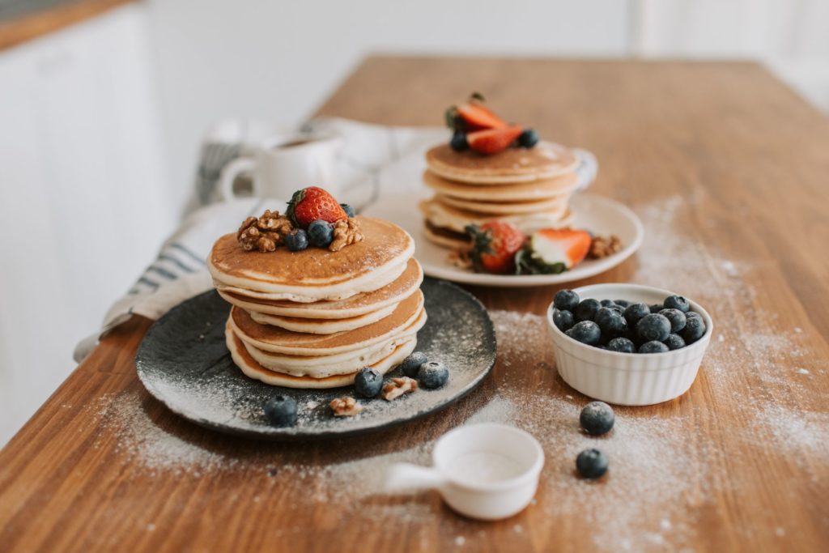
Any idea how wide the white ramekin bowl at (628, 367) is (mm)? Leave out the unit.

78

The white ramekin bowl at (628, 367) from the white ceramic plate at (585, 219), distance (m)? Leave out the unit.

0.288

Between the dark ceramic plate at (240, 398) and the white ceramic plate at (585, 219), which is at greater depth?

white ceramic plate

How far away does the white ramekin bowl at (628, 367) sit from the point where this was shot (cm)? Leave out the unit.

66.3

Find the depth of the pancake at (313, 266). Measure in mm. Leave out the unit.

686

